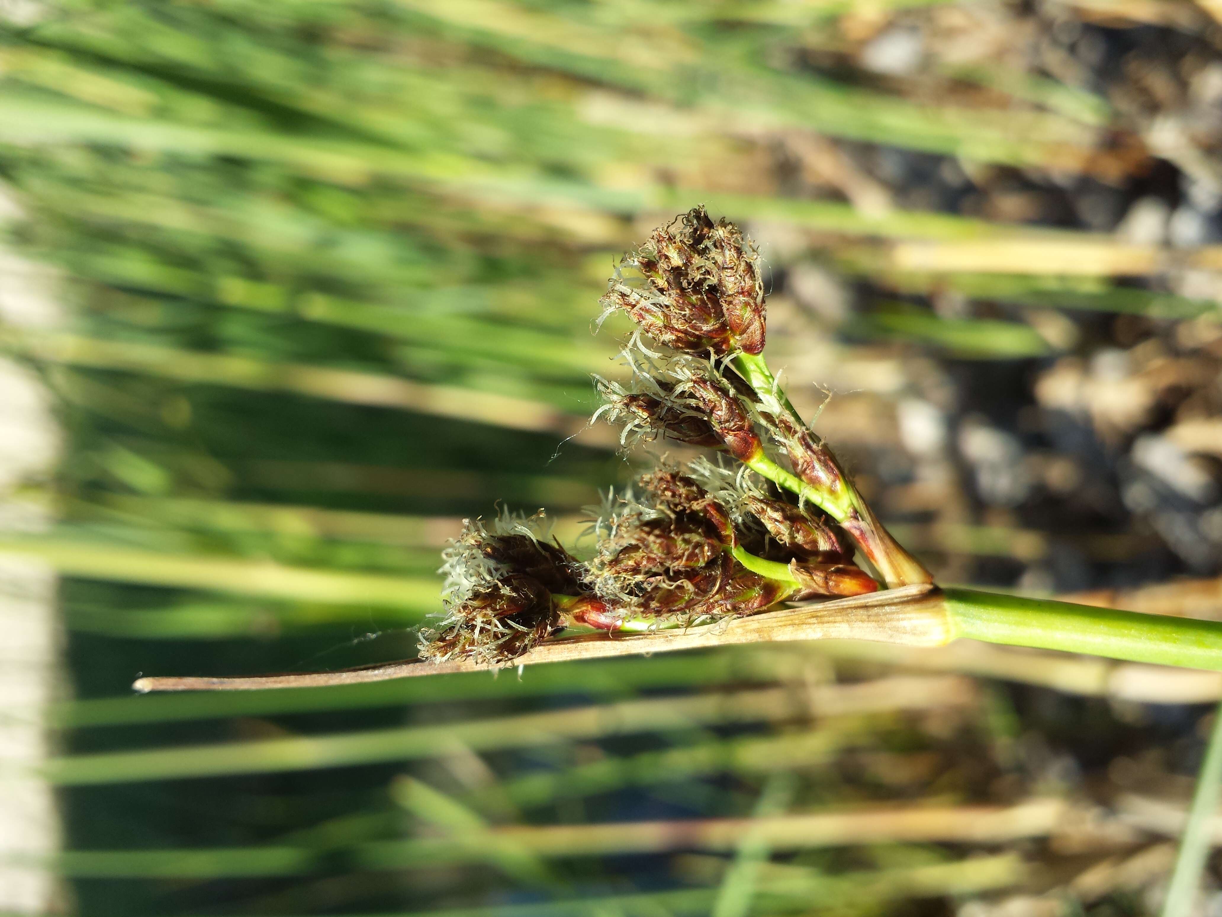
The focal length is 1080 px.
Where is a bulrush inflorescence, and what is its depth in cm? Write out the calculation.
Pixel: (673, 508)
Endpoints: (509, 662), (758, 258)
Size in the image = √((758 − 509)² + (662 − 258)²) = 475 px
Physical size ≈ 2.5 cm
Depth = focal length × physical size ÷ size in the image = 1080 × 2.5 ÷ 475 = 5.7 cm
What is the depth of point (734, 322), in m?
0.057
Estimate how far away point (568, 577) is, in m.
0.060
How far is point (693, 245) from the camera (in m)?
0.058
